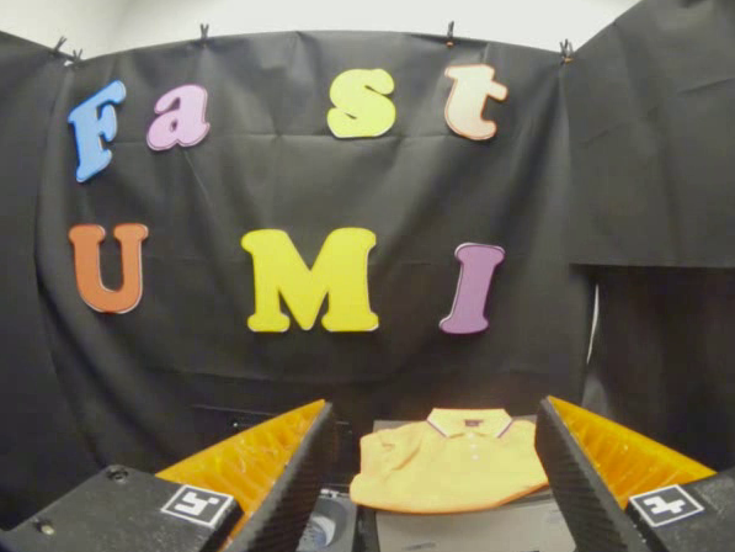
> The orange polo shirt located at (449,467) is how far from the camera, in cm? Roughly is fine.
57 cm from the camera.
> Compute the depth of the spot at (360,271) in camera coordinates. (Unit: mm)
1061 mm, roughly.
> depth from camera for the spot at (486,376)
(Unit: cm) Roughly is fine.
111 cm from the camera.
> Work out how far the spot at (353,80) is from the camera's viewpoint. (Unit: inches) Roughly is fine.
Around 41 in.
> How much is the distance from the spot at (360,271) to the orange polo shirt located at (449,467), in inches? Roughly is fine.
~25 in
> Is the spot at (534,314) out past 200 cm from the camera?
No
